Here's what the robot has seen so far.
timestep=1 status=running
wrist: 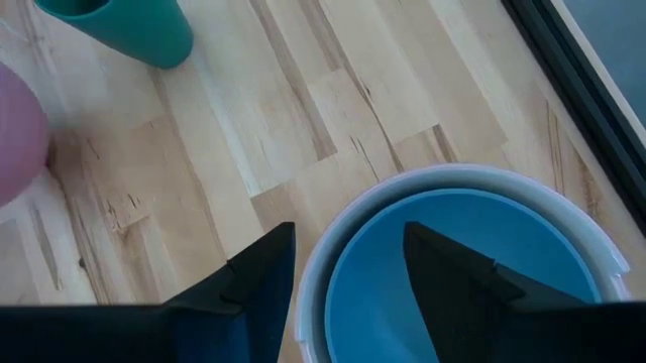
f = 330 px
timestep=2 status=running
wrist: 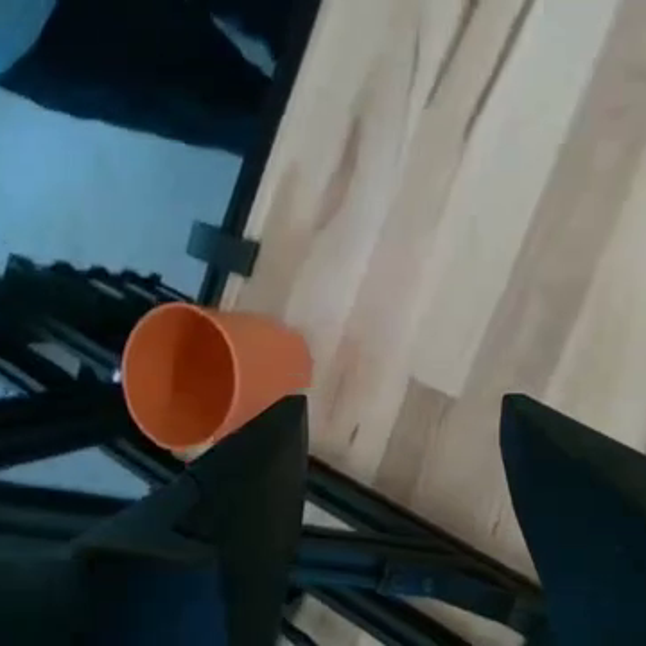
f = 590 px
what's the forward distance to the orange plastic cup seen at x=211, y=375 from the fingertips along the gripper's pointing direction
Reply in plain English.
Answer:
The gripper's remaining advance to be level with the orange plastic cup seen at x=211, y=375 is 0.261 m.
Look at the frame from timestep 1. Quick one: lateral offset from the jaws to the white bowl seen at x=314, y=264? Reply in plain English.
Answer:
The side offset from the fingertips to the white bowl seen at x=314, y=264 works out to 0.016 m left.
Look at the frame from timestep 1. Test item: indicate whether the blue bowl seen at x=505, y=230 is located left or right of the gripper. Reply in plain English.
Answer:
Relative to my fingers, the blue bowl seen at x=505, y=230 is on my right.
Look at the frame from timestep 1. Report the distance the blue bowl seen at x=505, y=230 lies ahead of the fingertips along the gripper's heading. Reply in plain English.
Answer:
Counting only the direction the gripper points, the blue bowl seen at x=505, y=230 is ahead of the jaw tips by 0.082 m.
